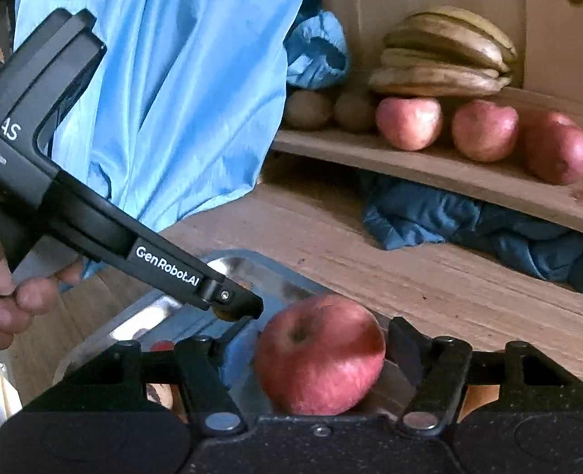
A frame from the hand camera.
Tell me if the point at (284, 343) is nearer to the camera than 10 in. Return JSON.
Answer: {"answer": true}
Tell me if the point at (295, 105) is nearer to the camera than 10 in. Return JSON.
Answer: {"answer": false}
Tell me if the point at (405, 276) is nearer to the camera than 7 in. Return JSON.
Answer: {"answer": false}
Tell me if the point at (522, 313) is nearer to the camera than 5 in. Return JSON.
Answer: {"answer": false}
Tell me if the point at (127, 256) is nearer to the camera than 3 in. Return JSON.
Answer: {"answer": false}
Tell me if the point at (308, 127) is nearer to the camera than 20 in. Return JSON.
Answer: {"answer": true}
